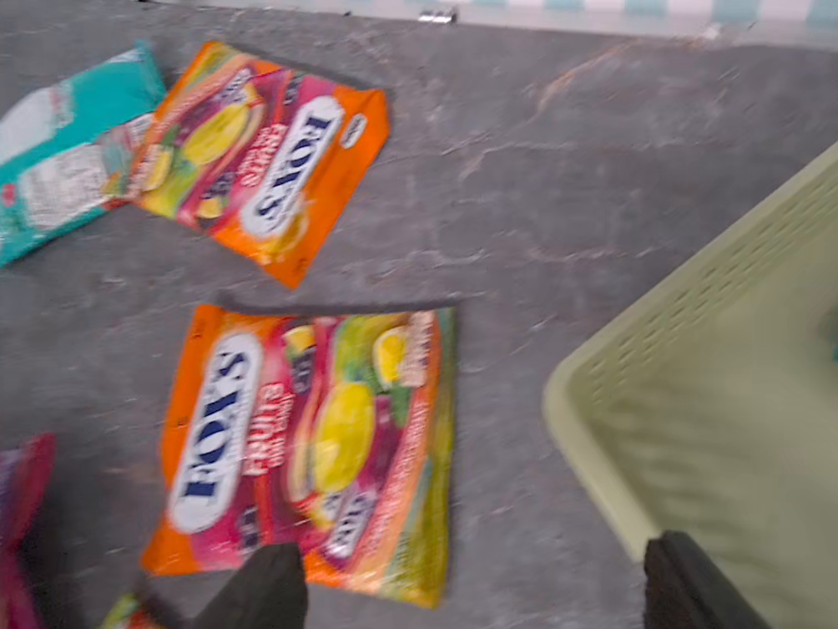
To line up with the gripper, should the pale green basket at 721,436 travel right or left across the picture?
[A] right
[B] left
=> B
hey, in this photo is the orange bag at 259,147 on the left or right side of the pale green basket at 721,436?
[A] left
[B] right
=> A
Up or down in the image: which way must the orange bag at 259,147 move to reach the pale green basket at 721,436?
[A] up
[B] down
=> B
